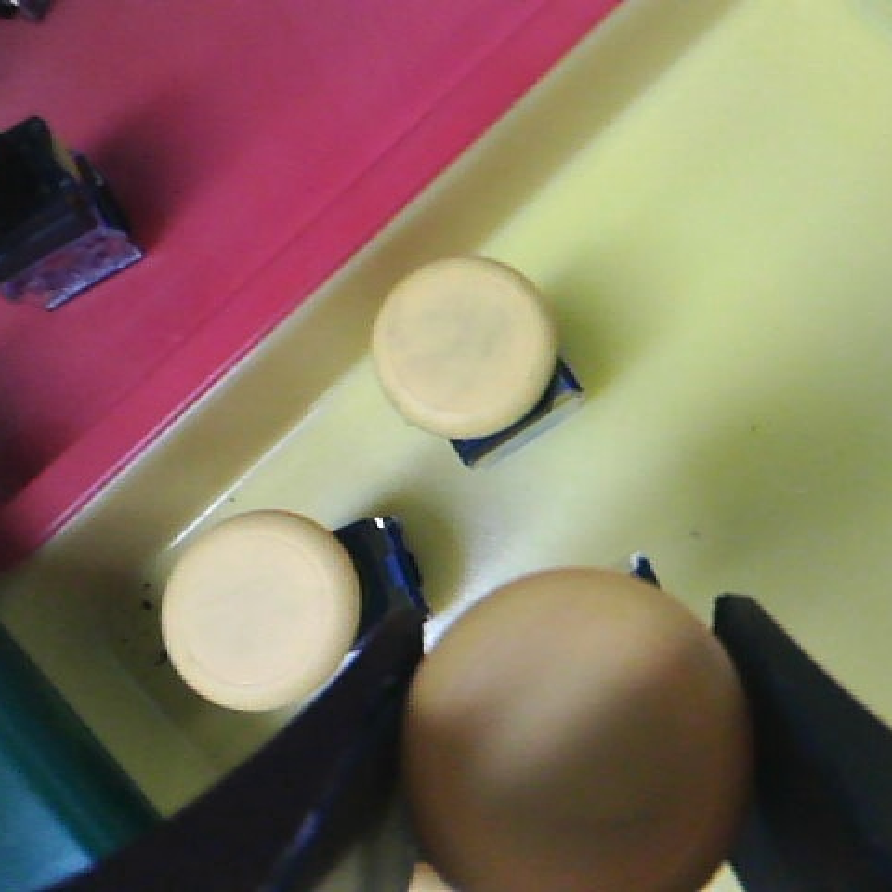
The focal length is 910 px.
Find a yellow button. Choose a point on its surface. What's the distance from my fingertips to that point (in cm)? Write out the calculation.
Where the fingertips would meet: at (582, 673), depth ≈ 11.7 cm
Yellow button: at (465, 335), depth ≈ 19.0 cm
Ahead = object depth − fingertip depth = 19.0 − 11.7 = 7.3 cm
Right of the fingertips ≈ -2.4 cm
Down from the fingertips ≈ -5.1 cm
Distance = √(ahead² + right² + down²) = √(7.3² + (-2.4)² + (-5.1)²) = 9.2 cm
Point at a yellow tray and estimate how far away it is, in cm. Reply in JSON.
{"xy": [840, 240], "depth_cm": 26.1}
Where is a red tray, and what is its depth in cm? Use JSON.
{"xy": [259, 131], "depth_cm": 28.1}
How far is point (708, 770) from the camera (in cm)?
8.5
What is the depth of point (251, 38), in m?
0.286
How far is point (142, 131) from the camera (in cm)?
28.2
